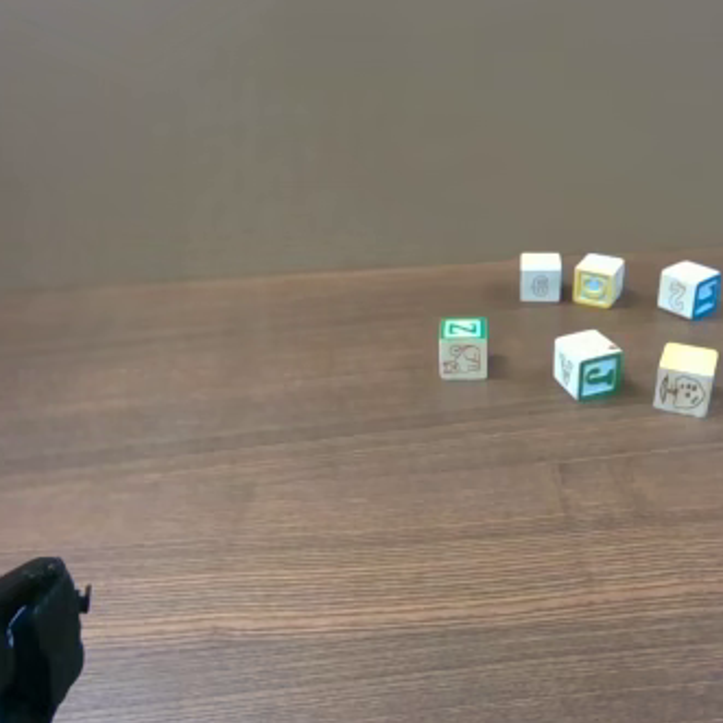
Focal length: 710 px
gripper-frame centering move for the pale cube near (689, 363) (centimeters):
right: 15; down: 12
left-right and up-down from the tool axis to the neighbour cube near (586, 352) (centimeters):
right: 10; down: 12
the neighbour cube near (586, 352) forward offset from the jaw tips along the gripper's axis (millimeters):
312
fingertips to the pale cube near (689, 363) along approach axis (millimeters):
292
